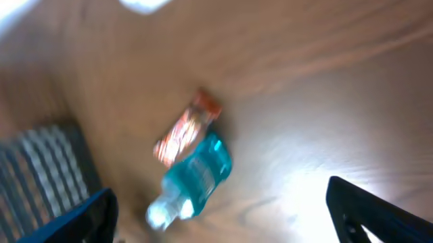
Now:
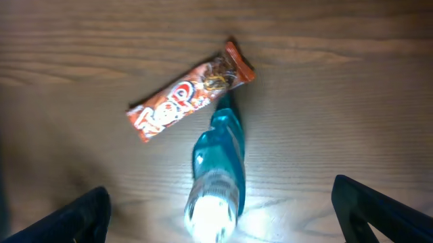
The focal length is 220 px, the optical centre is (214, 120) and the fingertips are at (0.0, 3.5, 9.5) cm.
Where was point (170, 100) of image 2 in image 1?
[173, 137]
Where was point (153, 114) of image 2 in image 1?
[166, 148]
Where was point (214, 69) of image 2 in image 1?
[192, 112]
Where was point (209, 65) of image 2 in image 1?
[190, 109]
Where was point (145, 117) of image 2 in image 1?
[162, 150]
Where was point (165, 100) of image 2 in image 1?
[170, 138]
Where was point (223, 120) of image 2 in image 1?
[198, 150]
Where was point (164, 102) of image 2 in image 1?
[170, 139]
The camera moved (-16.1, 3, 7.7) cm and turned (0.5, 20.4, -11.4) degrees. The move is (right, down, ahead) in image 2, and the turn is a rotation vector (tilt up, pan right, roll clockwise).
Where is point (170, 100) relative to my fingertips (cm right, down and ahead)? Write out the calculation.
Match in image 1: (173, 137)
Lens distortion: small
With the camera's turn undone = (173, 137) rotated by (-0.5, -20.4, 11.4) degrees = (79, 123)
Shift in x = 79 − 170 = -91 px
Pixels from centre = 79 − 214 = -135 px
Depth = (focal length × move right − pixels from centre × move ahead) / shift = (220 × (-16.1) − (-135) × 7.7) / (-91) = (-3542 − (-1039.5)) / (-91) = -2502.5 / (-91) = 27.5 cm
Right of the camera = (x − centre x) × depth / focal length = (170 − 214) × 27.5 / 220 = -5.5 cm
Down from the camera = (y − centre y) × depth / focal length = (100 − 120) × 27.5 / 220 = -2.5 cm
From the fingertips = (right, down, depth) − fingertips = (-5.5, -2.5, 27.5) − (0.0, 3.5, 9.5) = (-5.5, -6.0, 18.0) cm
If I closed now, would that point be between the fingertips? no
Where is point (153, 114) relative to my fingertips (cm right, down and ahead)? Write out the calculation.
Match in image 1: (166, 148)
Lens distortion: small
With the camera's turn undone = (166, 148) rotated by (-0.5, -20.4, 11.4) degrees = (67, 134)
Shift in x = 67 − 153 = -86 px
Pixels from centre = 67 − 214 = -147 px
Depth = (focal length × move right − pixels from centre × move ahead) / shift = (220 × (-16.1) − (-147) × 7.7) / (-86) = (-3542 − (-1131.9)) / (-86) = -2410.1 / (-86) = 28.0 cm
Right of the camera = (x − centre x) × depth / focal length = (153 − 214) × 28.0 / 220 = -7.8 cm
Down from the camera = (y − centre y) × depth / focal length = (114 − 120) × 28.0 / 220 = -0.8 cm
From the fingertips = (right, down, depth) − fingertips = (-7.8, -0.8, 28.0) − (0.0, 3.5, 9.5) = (-7.8, -4.3, 18.5) cm
If I closed now, would that point be between the fingertips? no
